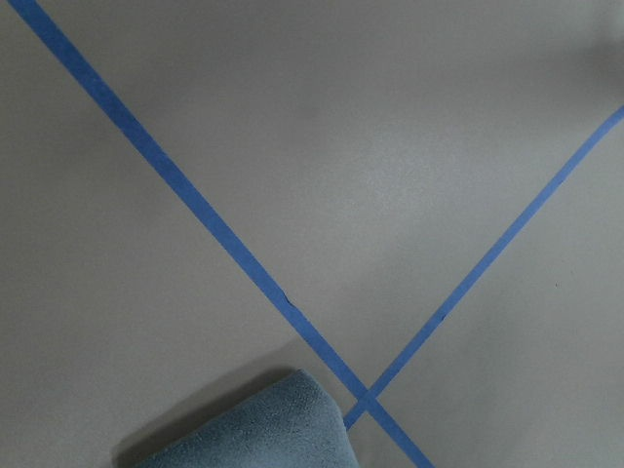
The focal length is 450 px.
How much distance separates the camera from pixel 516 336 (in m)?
0.374

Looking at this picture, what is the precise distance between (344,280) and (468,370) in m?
0.139

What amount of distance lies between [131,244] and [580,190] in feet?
1.181

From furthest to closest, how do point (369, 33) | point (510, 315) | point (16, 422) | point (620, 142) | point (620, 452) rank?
point (620, 452), point (620, 142), point (510, 315), point (369, 33), point (16, 422)

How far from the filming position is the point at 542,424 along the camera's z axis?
1.314ft

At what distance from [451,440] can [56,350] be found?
290mm

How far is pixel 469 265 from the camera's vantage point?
1.128ft

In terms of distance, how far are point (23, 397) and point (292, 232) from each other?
16.7 centimetres

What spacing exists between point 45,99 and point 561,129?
0.366 m

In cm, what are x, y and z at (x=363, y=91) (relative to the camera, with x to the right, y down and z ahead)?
(3.3, -9.3, 29.0)

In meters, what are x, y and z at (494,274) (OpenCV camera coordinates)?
(0.144, 0.030, 0.356)

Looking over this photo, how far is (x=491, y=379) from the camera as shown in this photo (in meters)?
0.368

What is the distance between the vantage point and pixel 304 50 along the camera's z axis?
0.889ft

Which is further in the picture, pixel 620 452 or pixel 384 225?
pixel 620 452

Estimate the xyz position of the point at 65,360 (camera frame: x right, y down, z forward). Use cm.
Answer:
(-12.8, 6.5, 23.6)

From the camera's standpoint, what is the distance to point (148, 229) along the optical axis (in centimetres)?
24.6

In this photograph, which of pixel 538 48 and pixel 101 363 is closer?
pixel 101 363

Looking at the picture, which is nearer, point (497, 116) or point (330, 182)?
point (330, 182)

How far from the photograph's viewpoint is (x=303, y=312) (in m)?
0.290

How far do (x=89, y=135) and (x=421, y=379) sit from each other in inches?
10.74

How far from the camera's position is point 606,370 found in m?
0.431

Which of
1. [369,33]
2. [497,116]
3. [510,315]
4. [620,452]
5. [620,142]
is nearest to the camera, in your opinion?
[369,33]

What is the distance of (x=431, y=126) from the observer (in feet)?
1.034
